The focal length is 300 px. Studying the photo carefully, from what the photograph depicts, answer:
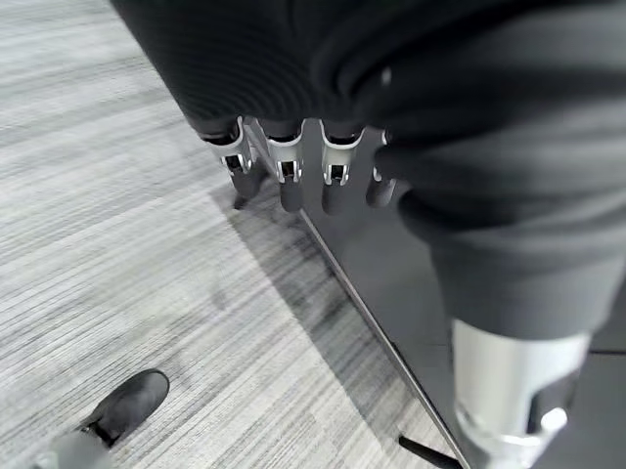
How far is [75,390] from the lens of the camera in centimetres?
46.1

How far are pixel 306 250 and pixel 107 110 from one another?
46.7 cm

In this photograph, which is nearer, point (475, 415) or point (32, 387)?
point (475, 415)

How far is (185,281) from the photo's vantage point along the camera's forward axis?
22.08 inches

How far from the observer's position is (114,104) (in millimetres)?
584

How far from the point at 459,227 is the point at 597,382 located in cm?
32.6

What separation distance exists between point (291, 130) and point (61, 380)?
0.55m

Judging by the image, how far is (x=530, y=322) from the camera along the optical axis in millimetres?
63

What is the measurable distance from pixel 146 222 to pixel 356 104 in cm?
58.3

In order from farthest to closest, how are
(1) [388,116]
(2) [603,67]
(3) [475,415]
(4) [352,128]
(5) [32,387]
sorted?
(5) [32,387] > (4) [352,128] > (3) [475,415] > (1) [388,116] > (2) [603,67]

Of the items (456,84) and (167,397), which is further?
(167,397)

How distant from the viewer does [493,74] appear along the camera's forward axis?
49mm

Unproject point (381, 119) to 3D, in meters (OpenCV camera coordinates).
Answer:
(0.014, -0.030, 0.068)

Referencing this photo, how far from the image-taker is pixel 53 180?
0.51 metres

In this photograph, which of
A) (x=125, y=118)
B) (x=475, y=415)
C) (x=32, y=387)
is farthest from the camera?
(x=125, y=118)

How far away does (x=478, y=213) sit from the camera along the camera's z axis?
60mm

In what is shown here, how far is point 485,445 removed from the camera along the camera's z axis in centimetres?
9.7

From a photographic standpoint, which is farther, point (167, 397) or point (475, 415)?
point (167, 397)

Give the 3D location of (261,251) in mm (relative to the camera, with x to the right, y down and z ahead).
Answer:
(-121, -4, 644)

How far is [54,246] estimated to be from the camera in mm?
491

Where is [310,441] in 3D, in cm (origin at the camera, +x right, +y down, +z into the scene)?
(-1.7, 36.8, 60.5)

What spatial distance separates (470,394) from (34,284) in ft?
2.00

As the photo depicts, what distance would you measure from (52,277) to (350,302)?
1.819ft
